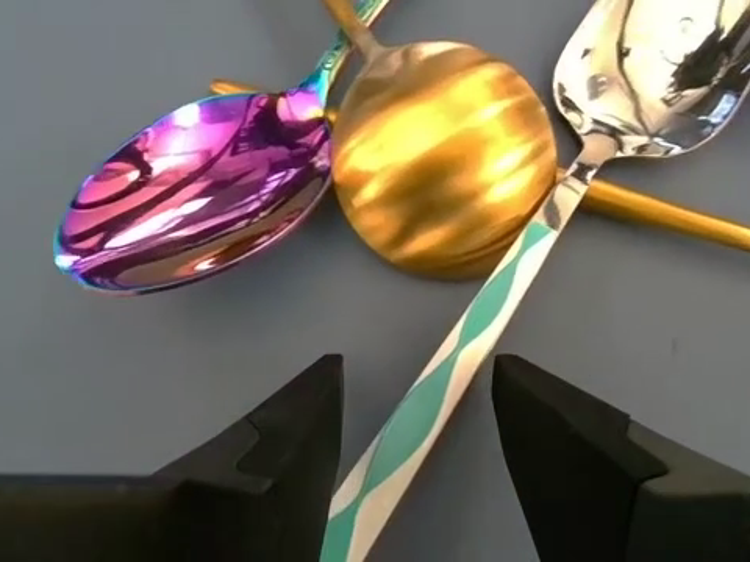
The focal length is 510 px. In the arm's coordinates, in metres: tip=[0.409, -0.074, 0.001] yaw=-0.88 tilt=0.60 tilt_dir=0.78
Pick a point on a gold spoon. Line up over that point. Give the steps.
Gold spoon: pixel (610, 200)
Where the gripper would land: (416, 374)
Offset right in the image ≈ 0.045 m
Offset up in the image ≈ 0.039 m
Image right, in the arm's axes = (cos(yaw), sin(yaw)) = (cos(-0.88), sin(-0.88)) = (0.637, -0.771)
Image up, in the arm's axes = (-sin(yaw), cos(yaw)) = (0.771, 0.637)
Move = offset right * image right + offset up * image up = 0.045 * (0.637, -0.771) + 0.039 * (0.771, 0.637) = (0.059, -0.010) m
Goal = tip + move = (0.409, -0.074) + (0.059, -0.010) = (0.468, -0.084) m
Length of the move = sqrt(0.059^2 + (-0.010)^2) = 0.060 m
Lined up before the move (within 0.02 m)? 0.060 >= 0.02, so no
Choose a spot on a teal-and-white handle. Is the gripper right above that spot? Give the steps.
Teal-and-white handle: pixel (374, 486)
Where the gripper would land: (416, 374)
Offset right in the image ≈ -0.008 m
Offset up in the image ≈ -0.021 m
Image right, in the arm's axes = (cos(yaw), sin(yaw)) = (cos(-0.88), sin(-0.88)) = (0.637, -0.771)
Image up, in the arm's axes = (-sin(yaw), cos(yaw)) = (0.771, 0.637)
Move = offset right * image right + offset up * image up = -0.008 * (0.637, -0.771) + (-0.021) * (0.771, 0.637) = (-0.021, -0.007) m
Goal = tip + move = (0.409, -0.074) + (-0.021, -0.007) = (0.388, -0.081) m
Length of the move = sqrt((-0.021)^2 + (-0.007)^2) = 0.022 m
Lined up (within 0.02 m)? 0.022 >= 0.02, so no
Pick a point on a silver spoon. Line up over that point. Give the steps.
Silver spoon: pixel (663, 60)
Where the gripper would land: (416, 374)
Offset right in the image ≈ 0.057 m
Offset up in the image ≈ 0.069 m
Image right, in the arm's axes = (cos(yaw), sin(yaw)) = (cos(-0.88), sin(-0.88)) = (0.637, -0.771)
Image up, in the arm's axes = (-sin(yaw), cos(yaw)) = (0.771, 0.637)
Move = offset right * image right + offset up * image up = 0.057 * (0.637, -0.771) + 0.069 * (0.771, 0.637) = (0.090, 0.000) m
Goal = tip + move = (0.409, -0.074) + (0.090, 0.000) = (0.499, -0.074) m
Length of the move = sqrt(0.090^2 + 0.000^2) = 0.090 m
Lined up before the move (within 0.02 m)? 0.090 >= 0.02, so no
